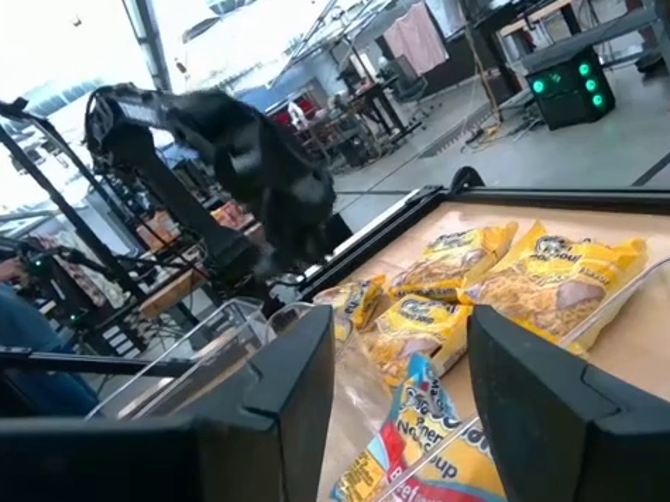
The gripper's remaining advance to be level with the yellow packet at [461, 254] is 15.2 in.
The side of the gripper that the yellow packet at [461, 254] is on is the right.
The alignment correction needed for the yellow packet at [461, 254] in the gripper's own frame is 3.8 in right and 4.9 in down.
